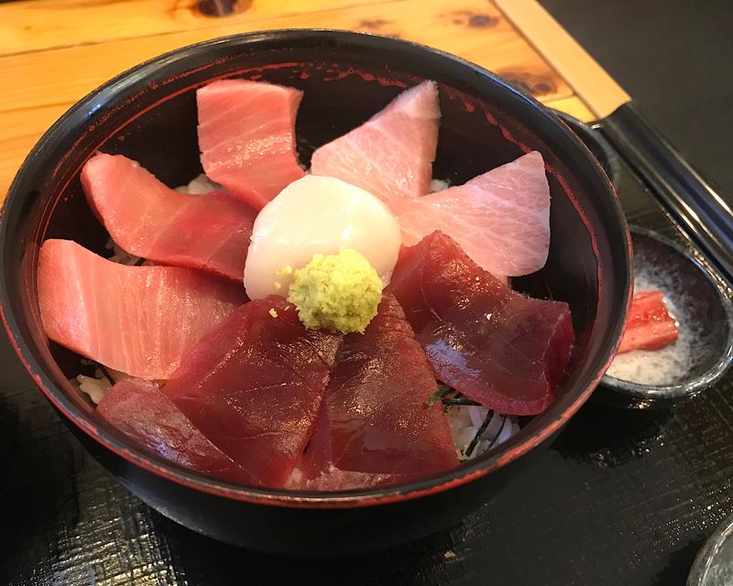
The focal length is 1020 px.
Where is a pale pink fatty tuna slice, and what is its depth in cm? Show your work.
Position in the image: (127, 308)
Endpoints: (39, 293), (223, 319)
Span in pixels = √((223 - 39)² + (319 - 293)²) = 186 px
True span ≈ 4.6 cm
Depth = focal length · true span / span in pixels = 1020 · 4.6 / 186 = 25.2 cm
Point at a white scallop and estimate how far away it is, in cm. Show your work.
Position in the image: (318, 232)
Endpoints: (248, 252), (389, 211)
Span in pixels = √((389 - 248)² + (252 - 211)²) = 147 px
True span ≈ 3.7 cm
Depth = focal length · true span / span in pixels = 1020 · 3.7 / 147 = 25.7 cm
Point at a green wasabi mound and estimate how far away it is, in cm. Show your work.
Position in the image: (336, 292)
Endpoints: (288, 298), (381, 287)
Span in pixels = √((381 - 288)² + (298 - 287)²) = 94 px
True span ≈ 2.2 cm
Depth = focal length · true span / span in pixels = 1020 · 2.2 / 94 = 23.9 cm
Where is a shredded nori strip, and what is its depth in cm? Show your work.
Position in the image: (480, 433)
Endpoints: (465, 455), (493, 411)
Span in pixels = √((493 - 465)² + (455 - 411)²) = 52 px
True span ≈ 1.3 cm
Depth = focal length · true span / span in pixels = 1020 · 1.3 / 52 = 25.5 cm
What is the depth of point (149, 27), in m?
0.370
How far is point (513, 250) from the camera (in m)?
0.275
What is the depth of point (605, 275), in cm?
24.3
